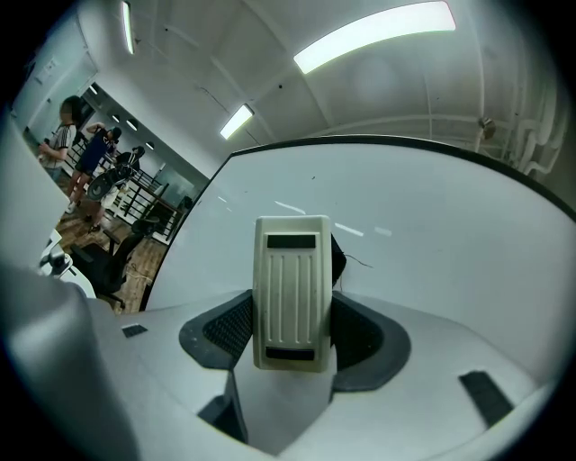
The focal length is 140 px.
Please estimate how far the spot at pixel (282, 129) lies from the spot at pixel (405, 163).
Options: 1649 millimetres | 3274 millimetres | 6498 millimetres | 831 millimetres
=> 3274 millimetres
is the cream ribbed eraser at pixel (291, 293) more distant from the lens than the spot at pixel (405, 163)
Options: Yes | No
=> No
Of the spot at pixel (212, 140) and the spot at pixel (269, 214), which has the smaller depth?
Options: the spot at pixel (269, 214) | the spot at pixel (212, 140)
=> the spot at pixel (269, 214)
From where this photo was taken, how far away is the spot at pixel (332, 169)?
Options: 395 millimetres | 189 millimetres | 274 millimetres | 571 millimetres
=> 189 millimetres
